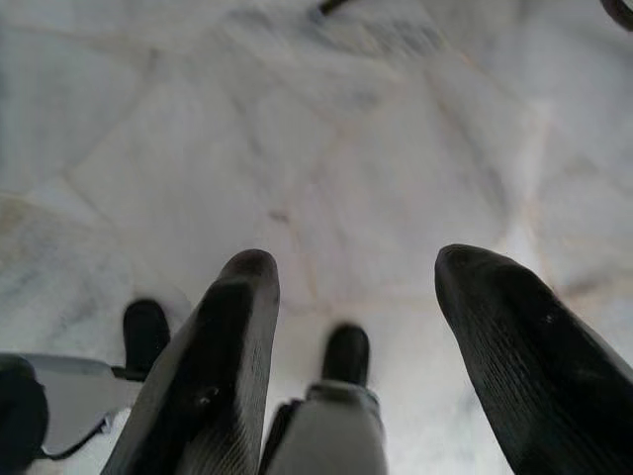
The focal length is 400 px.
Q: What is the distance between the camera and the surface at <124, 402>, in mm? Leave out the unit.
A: 497
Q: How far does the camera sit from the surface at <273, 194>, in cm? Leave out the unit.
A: 70.0
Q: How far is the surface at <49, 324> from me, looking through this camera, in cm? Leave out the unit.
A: 68.2
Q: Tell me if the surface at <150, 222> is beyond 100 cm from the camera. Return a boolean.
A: false
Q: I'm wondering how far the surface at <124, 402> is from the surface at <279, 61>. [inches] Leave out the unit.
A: 23.6
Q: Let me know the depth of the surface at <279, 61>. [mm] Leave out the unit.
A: 731
